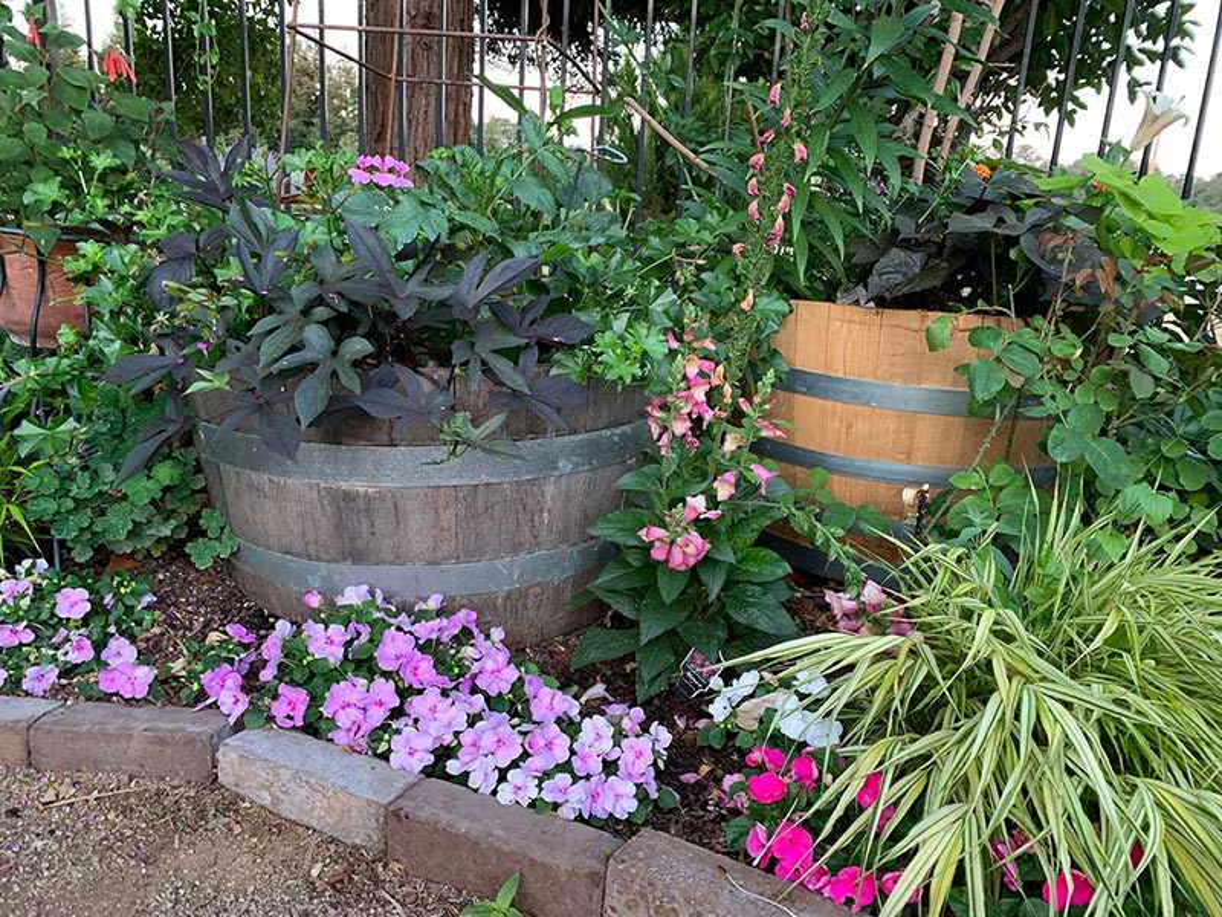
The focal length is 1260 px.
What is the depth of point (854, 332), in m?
1.92
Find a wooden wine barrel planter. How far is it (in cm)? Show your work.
Pixel: (428, 514)
Opposite edges: (214, 505), (620, 505)
Size in pixels = 620 - 214 = 406 px
True size ~ 57.2 cm
Depth = focal length * true size / size in pixels = 1260 * 57.2 / 406 = 177.5 cm
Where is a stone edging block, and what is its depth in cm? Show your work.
Pixel: (129, 740)
Opposite edges: (29, 737), (231, 734)
Size in pixels = sqrt((231 - 29)**2 + (737 - 734)**2) = 202 px
True size ~ 26.8 cm
Depth = focal length * true size / size in pixels = 1260 * 26.8 / 202 = 167.2 cm
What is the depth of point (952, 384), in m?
1.90
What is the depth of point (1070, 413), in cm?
181.1
